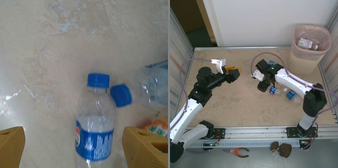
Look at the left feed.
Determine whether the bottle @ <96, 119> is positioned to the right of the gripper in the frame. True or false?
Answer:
True
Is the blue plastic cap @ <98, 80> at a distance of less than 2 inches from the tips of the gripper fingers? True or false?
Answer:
False
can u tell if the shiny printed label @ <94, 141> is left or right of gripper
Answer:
Right
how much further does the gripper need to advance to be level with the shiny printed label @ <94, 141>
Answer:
5.5 centimetres
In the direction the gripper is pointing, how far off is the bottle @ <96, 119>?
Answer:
6.9 centimetres
